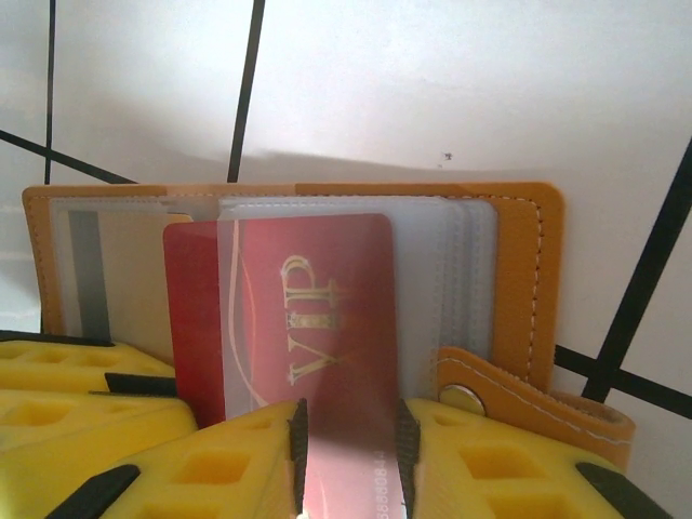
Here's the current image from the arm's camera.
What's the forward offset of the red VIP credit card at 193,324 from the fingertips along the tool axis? About 0.020 m.
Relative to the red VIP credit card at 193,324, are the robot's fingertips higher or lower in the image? Lower.
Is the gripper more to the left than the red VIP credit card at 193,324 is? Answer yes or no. No.
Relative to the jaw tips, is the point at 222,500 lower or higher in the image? Lower.
